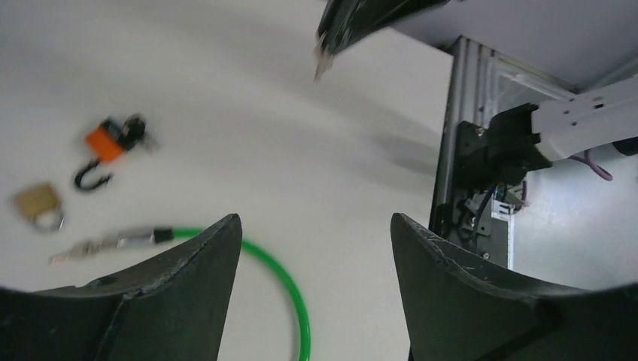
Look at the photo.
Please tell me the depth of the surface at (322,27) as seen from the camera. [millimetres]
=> 185
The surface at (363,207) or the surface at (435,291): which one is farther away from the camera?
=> surface at (363,207)
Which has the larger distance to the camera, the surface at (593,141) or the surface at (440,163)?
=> surface at (440,163)
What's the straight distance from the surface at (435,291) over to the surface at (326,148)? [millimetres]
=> 412
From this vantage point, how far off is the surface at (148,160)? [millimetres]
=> 424
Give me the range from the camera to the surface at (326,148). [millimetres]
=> 497
